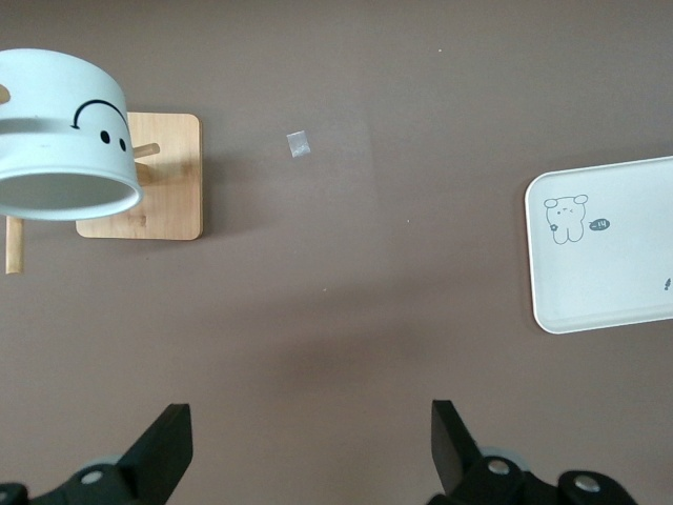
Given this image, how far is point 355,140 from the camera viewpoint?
1.735 feet

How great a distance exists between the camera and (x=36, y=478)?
0.569 meters

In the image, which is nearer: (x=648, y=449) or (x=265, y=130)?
(x=265, y=130)

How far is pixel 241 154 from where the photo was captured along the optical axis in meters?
0.528

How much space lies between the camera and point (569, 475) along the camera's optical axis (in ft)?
0.326

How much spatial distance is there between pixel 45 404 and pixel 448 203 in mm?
616

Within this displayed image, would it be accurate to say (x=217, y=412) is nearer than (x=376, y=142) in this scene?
No

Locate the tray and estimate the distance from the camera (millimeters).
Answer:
[621,285], 555 millimeters

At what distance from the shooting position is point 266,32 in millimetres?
512

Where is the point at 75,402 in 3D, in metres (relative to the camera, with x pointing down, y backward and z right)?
(0.202, -0.559, -0.367)

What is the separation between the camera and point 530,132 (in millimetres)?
532

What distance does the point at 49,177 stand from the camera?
28.2 cm

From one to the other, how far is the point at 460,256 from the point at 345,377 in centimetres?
22.8

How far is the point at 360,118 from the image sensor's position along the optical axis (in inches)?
20.70

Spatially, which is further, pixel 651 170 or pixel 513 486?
pixel 651 170

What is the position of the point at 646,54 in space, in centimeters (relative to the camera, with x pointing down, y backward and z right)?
(-26.2, -52.4, 39.6)

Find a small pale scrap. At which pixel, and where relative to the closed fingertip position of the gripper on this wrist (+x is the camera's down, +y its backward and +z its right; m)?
(299, 144), offset (-0.208, -0.364, -0.042)

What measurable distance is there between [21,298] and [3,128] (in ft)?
1.332

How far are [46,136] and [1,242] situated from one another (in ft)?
1.303
